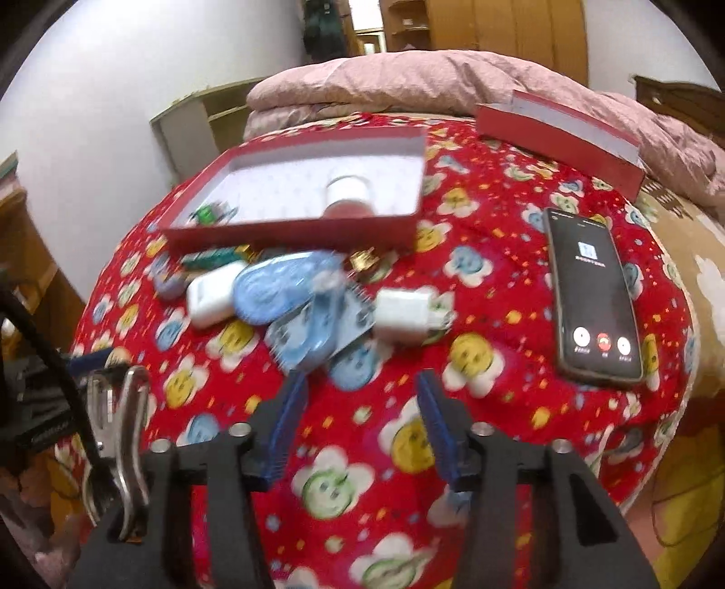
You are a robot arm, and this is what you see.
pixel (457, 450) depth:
6.9 cm
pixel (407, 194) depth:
24.1 cm
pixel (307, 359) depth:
14.5 cm
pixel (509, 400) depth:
12.0 cm
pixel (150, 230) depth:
30.1 cm
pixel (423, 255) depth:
19.6 cm
